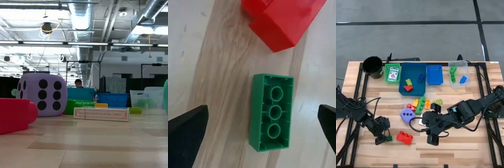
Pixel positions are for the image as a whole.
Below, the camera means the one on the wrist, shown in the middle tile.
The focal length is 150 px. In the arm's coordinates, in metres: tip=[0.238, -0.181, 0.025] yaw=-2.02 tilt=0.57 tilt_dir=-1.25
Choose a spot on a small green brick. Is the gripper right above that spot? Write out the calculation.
Small green brick: at (271, 112)
Spot straight below the gripper: (255, 109)
Offset right in the image ≈ 0.016 m
Offset up in the image ≈ -0.004 m
Image right, in the arm's axes = (cos(yaw), sin(yaw)) = (cos(-2.02), sin(-2.02)) = (-0.434, -0.901)
Image up, in the arm's axes = (-sin(yaw), cos(yaw)) = (0.901, -0.434)
Move = offset right · image right + offset up · image up = 0.016 · (-0.434, -0.901) + (-0.004) · (0.901, -0.434) = (-0.011, -0.013) m
New position = tip + move = (0.238, -0.181) + (-0.011, -0.013) = (0.227, -0.194) m
Length of the move = √((-0.011)² + (-0.013)²) = 0.017 m
Lined up (within 0.02 m)? 0.017 < 0.02, so yes
